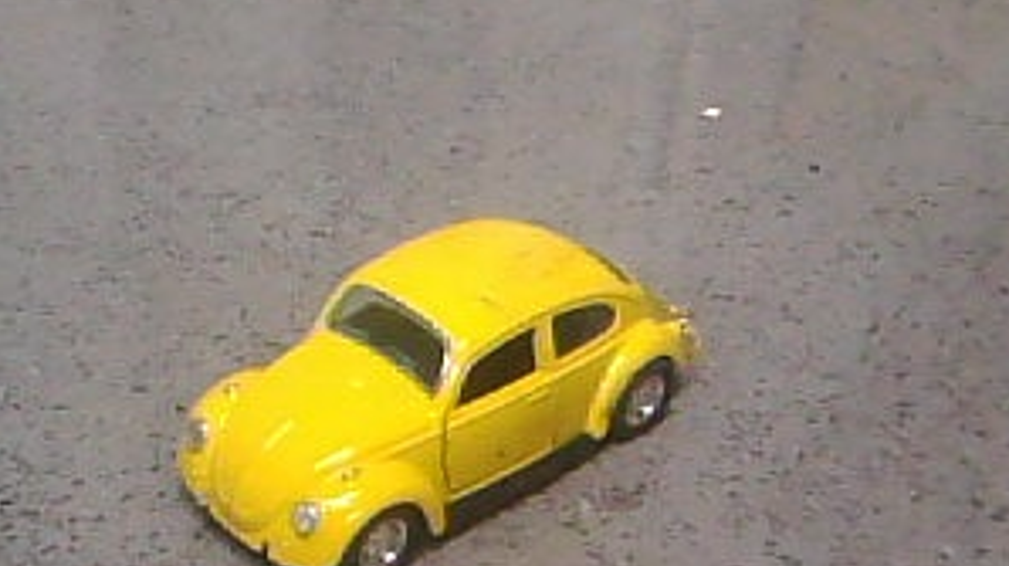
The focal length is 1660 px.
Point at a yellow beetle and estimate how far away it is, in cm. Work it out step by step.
Pixel: (492, 344)
Opposite edges: (211, 514), (626, 278)
Span in the image = sqrt((626 - 211)^2 + (514 - 278)^2) = 477 px
Physical span: about 9.2 cm
Distance = focal length * physical span / span in the image = 1660 * 9.2 / 477 = 32.0 cm
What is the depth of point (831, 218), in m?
0.40
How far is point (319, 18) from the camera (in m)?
0.49
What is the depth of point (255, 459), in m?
0.29
